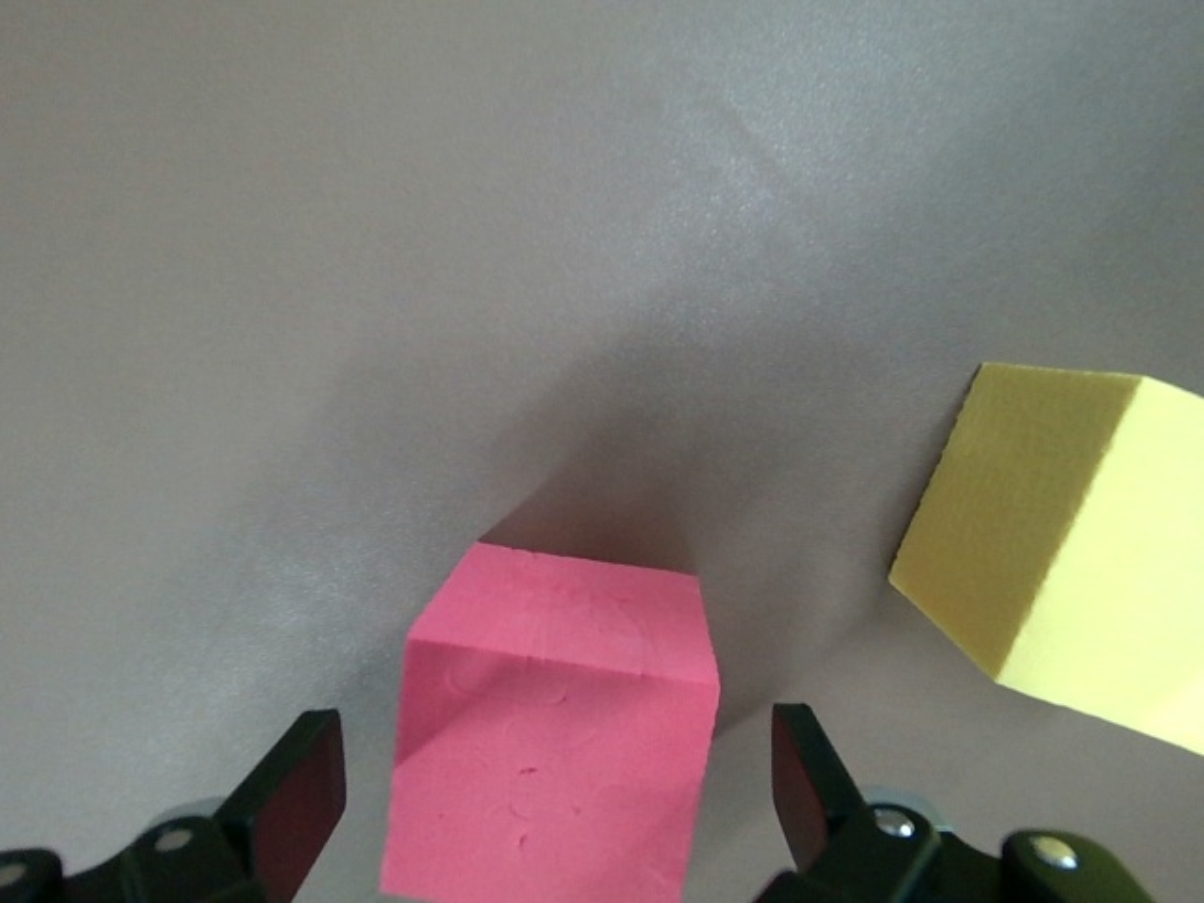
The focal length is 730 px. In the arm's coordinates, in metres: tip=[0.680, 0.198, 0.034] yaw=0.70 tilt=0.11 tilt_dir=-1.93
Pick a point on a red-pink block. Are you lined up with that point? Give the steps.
Red-pink block: at (554, 744)
Spot straight below the gripper: (558, 719)
Gap right in the image ~ 0.002 m
Gap up in the image ~ 0.007 m (as if seen from straight overhead; perspective puts the point's pixel below the landing spot)
Image right, in the arm's axes = (cos(yaw), sin(yaw)) = (cos(0.70), sin(0.70)) = (0.765, 0.644)
Image up, in the arm's axes = (-sin(yaw), cos(yaw)) = (-0.644, 0.765)
Move = gap right * image right + gap up * image up = 0.002 * (0.765, 0.644) + 0.007 * (-0.644, 0.765) = (-0.003, 0.007) m
Target = tip + move = (0.680, 0.198) + (-0.003, 0.007) = (0.677, 0.205) m
Distance to move = sqrt((-0.003)**2 + 0.007**2) = 0.008 m
Lined up (within 0.02 m)? 0.008 < 0.02, so yes
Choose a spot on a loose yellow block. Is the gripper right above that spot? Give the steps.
Loose yellow block: at (1056, 554)
Spot straight below the gripper: (558, 719)
Gap right in the image ~ 0.094 m
Gap up in the image ~ 0.046 m
Image right, in the arm's axes = (cos(yaw), sin(yaw)) = (cos(0.70), sin(0.70)) = (0.765, 0.644)
Image up, in the arm's axes = (-sin(yaw), cos(yaw)) = (-0.644, 0.765)
Move = gap right * image right + gap up * image up = 0.094 * (0.765, 0.644) + 0.046 * (-0.644, 0.765) = (0.042, 0.096) m
Target = tip + move = (0.680, 0.198) + (0.042, 0.096) = (0.722, 0.294) m
Distance to move = sqrt(0.042**2 + 0.096**2) = 0.105 m
Lined up (within 0.02 m)? 0.105 >= 0.02, so no
